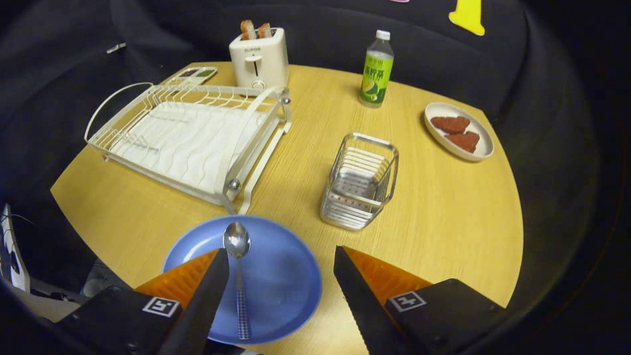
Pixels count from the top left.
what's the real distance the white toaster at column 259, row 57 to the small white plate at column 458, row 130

47.5 centimetres

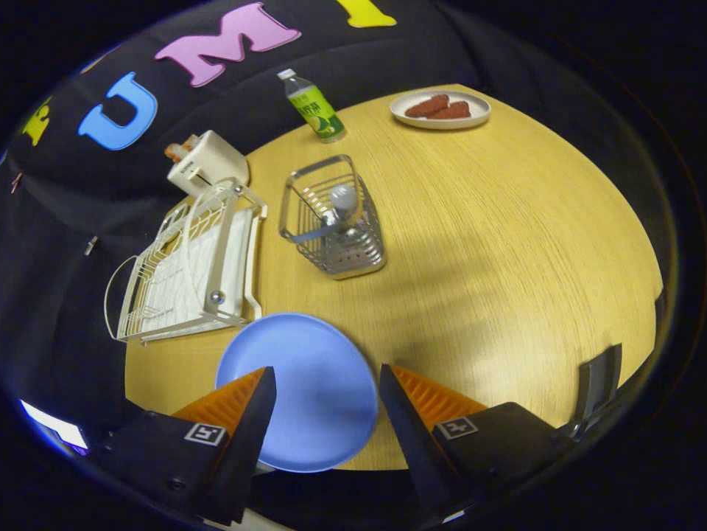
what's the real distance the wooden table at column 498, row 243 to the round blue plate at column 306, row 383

23.2 centimetres

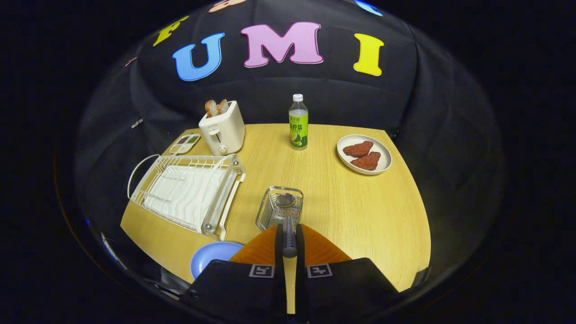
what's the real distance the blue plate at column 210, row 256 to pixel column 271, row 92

71.7 centimetres

